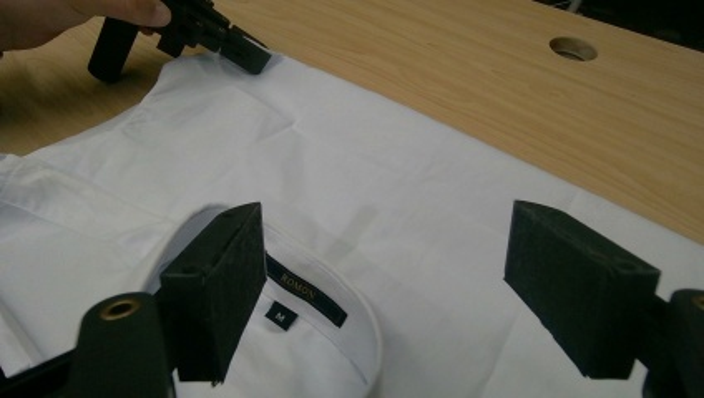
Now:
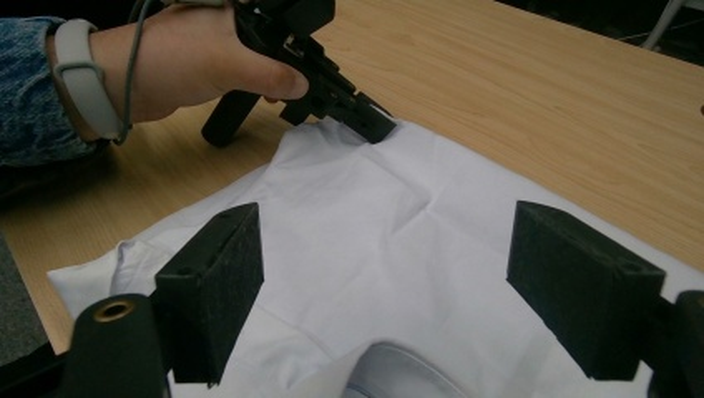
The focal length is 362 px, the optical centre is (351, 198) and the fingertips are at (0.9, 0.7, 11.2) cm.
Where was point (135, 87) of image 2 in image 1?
out of view
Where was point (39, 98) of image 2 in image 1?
out of view
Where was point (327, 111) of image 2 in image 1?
[197, 40]
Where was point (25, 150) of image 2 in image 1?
out of view
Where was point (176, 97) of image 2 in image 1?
[39, 19]
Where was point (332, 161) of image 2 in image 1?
[212, 90]
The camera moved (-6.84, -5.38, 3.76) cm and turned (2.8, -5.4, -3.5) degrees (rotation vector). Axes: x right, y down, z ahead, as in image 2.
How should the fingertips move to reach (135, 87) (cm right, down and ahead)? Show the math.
Match in image 1: out of view, so can't triangulate
Depth by eye ≈ 21.1 cm
Right of the camera ≈ -12.7 cm
Down from the camera ≈ -6.6 cm
Offset = (right, down, depth) - fingertips = (-12.7, -6.6, 21.1) - (0.9, 0.7, 11.2) = (-13.6, -7.3, 9.9) cm
Would the fingertips close on that exact spot? no
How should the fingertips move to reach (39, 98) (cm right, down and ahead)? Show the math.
Match in image 1: out of view, so can't triangulate
Depth by eye ≈ 19.3 cm
Right of the camera ≈ -16.8 cm
Down from the camera ≈ -5.4 cm
Offset = (right, down, depth) - fingertips = (-16.8, -5.4, 19.3) - (0.9, 0.7, 11.2) = (-17.7, -6.1, 8.1) cm
Would the fingertips close on that exact spot? no
